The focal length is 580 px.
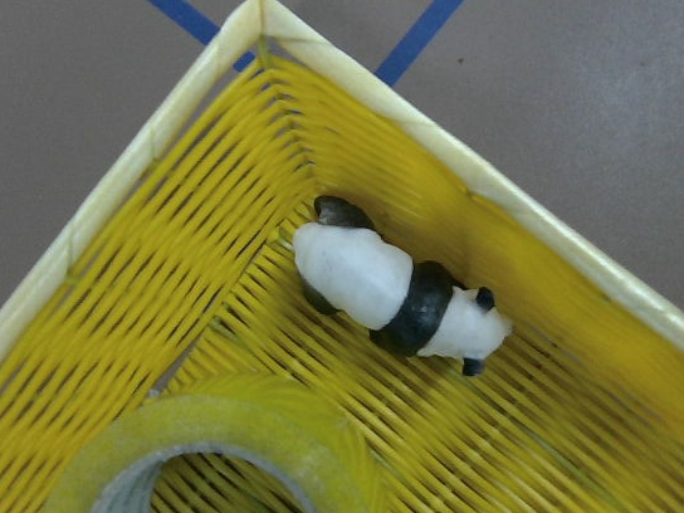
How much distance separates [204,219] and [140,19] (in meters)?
0.108

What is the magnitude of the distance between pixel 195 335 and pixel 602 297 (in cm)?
15.4

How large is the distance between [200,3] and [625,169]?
193 millimetres

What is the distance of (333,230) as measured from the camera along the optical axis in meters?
0.198

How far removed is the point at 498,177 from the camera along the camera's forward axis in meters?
0.168

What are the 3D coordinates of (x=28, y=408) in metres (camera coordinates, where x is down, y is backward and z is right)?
(0.052, -0.203, -0.107)

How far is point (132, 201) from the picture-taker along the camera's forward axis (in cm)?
18.9

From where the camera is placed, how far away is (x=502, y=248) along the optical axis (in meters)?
0.185

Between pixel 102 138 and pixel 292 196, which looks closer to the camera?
pixel 292 196

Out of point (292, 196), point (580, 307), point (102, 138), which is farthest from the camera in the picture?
point (102, 138)

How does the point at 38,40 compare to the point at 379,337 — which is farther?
the point at 38,40

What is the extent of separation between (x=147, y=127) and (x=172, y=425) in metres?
0.096

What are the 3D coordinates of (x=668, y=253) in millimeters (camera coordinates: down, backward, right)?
(-1, -225, 130)

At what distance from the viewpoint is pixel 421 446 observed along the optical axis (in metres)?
0.226

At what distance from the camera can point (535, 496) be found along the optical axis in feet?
0.714

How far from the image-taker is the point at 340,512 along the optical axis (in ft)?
0.597

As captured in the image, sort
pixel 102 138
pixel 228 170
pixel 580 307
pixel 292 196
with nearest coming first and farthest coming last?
pixel 580 307 < pixel 228 170 < pixel 292 196 < pixel 102 138

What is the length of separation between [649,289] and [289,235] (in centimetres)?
13.4

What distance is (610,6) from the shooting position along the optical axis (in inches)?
9.18

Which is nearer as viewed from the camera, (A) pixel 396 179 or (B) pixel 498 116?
(A) pixel 396 179

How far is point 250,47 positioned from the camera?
0.188 metres

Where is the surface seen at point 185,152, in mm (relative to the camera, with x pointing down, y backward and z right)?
(-34, -192, -51)

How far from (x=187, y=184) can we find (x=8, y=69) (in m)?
0.130
